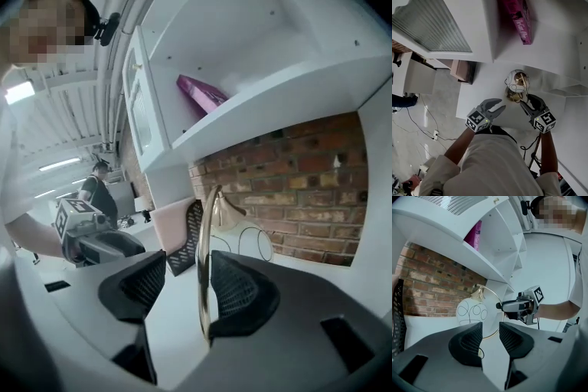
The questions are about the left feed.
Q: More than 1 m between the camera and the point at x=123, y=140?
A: yes
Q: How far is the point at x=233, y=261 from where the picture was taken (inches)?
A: That's 2.9 in.
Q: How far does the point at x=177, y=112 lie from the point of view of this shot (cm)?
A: The camera is 27.5 cm from the point at x=177, y=112.
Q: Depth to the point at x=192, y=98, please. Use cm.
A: Estimated at 30.6 cm.
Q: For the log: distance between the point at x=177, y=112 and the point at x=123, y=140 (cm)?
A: Looks like 268.7 cm.
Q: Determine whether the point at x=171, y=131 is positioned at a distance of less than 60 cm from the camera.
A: yes
